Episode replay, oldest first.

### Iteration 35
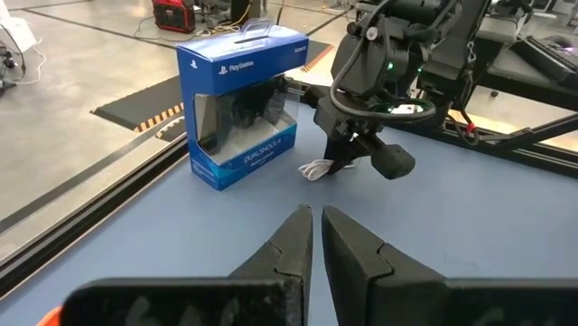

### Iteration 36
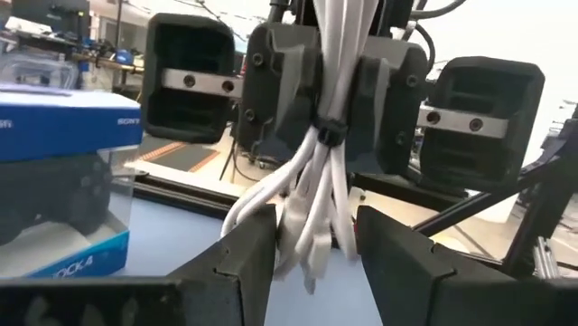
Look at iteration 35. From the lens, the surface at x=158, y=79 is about 124 inches away.
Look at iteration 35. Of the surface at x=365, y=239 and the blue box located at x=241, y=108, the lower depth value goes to the surface at x=365, y=239.
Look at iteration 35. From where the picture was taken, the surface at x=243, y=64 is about 14 inches away.
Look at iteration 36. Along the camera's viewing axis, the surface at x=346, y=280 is 18 inches out.
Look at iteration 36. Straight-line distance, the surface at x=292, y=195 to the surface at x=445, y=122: 3 inches.
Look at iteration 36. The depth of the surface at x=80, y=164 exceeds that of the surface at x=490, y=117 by 6 inches.
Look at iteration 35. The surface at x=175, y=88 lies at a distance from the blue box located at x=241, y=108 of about 115 inches.
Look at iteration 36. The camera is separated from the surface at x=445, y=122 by 5 inches.
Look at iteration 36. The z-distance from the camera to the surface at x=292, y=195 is 4 inches.
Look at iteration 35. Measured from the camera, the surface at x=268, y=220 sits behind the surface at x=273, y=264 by 13 inches.
